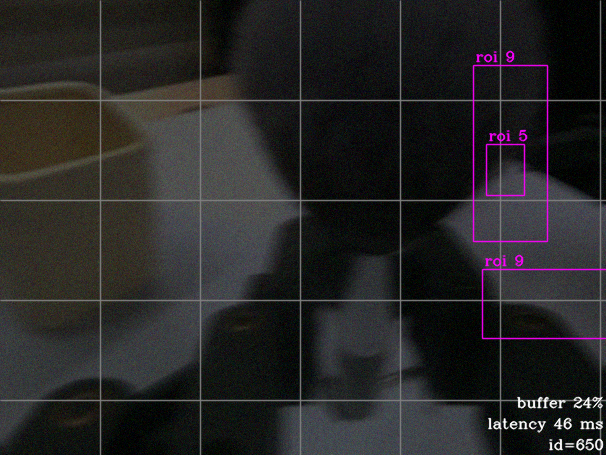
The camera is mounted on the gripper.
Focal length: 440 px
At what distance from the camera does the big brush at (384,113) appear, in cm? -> roughly 6 centimeters
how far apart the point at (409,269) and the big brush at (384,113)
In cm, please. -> roughly 4 centimeters
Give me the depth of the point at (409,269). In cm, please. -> roughly 8 centimeters
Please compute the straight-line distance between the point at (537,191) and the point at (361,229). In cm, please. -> roughly 49 centimeters
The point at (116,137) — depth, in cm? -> roughly 25 centimeters
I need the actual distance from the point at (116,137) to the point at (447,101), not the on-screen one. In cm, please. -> roughly 23 centimeters
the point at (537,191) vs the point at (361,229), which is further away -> the point at (537,191)
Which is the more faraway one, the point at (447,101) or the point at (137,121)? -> the point at (137,121)
